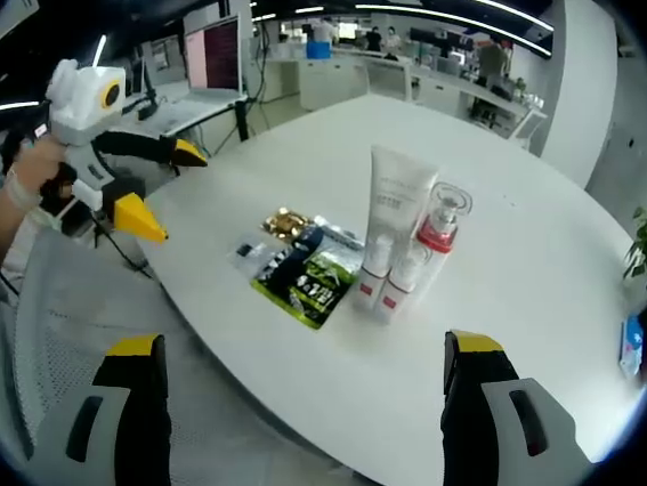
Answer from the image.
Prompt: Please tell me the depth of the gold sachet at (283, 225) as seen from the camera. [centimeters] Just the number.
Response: 39.4

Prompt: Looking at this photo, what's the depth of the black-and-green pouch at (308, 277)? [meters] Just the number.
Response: 0.324

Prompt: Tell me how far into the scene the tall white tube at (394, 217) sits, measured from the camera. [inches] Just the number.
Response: 8.6

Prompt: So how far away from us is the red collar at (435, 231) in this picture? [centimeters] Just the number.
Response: 19.9

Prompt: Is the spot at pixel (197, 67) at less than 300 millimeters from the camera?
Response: No

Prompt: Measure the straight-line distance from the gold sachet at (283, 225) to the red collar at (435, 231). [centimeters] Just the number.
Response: 25.6

